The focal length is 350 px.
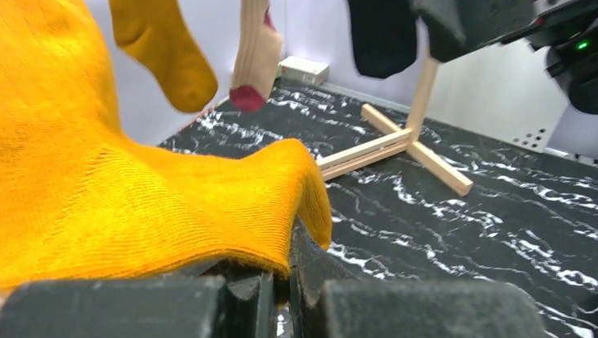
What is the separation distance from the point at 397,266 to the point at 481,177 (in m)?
0.25

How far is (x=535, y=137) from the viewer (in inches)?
25.06

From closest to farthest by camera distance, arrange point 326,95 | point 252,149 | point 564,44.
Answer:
1. point 564,44
2. point 252,149
3. point 326,95

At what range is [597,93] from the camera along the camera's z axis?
11.34 inches

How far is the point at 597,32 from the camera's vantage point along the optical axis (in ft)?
0.92

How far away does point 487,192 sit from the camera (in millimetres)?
564

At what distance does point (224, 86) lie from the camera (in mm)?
808

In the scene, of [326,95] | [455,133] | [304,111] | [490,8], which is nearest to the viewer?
[490,8]

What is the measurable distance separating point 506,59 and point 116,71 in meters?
0.66

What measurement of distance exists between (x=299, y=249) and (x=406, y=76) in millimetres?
756

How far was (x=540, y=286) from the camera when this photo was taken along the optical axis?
0.43 m

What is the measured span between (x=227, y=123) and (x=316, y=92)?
0.744 ft

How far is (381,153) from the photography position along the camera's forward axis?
60.8 centimetres

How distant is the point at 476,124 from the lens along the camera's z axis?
68.7cm

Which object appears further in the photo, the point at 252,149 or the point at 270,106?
the point at 270,106

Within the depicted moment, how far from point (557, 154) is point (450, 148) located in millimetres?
199

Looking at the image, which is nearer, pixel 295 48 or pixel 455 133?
pixel 455 133

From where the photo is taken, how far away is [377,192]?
1.831ft

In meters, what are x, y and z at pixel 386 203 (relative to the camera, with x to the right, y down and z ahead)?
(0.134, 0.053, 0.541)

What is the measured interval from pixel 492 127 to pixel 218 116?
0.54 metres

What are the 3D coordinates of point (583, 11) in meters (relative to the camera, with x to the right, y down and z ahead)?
(0.167, -0.092, 0.210)

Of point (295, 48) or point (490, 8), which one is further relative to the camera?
point (295, 48)

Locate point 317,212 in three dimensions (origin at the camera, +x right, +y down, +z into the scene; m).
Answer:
(0.008, 0.018, 0.145)
